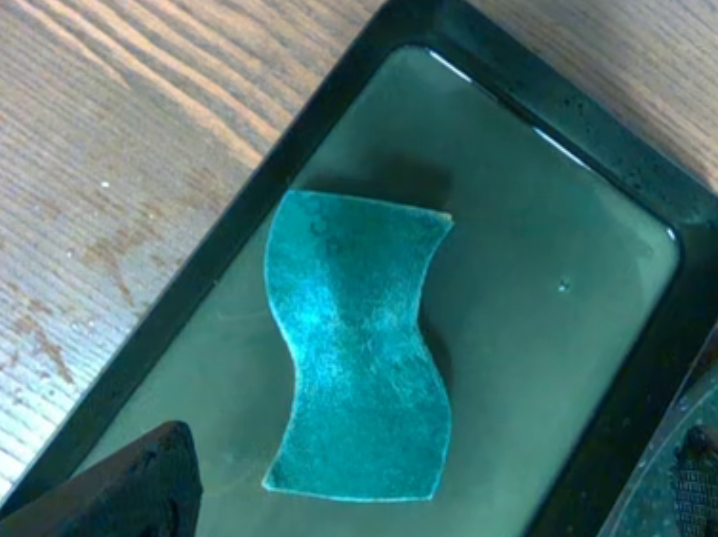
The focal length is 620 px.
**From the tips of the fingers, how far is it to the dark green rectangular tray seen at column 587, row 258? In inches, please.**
8.2

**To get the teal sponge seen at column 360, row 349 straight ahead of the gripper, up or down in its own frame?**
down

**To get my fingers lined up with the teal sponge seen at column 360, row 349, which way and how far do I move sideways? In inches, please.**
left 1.1

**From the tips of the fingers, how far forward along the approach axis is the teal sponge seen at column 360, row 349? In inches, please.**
4.8

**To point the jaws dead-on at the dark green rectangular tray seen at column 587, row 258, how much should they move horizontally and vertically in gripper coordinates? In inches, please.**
right 2.8 / down 2.5

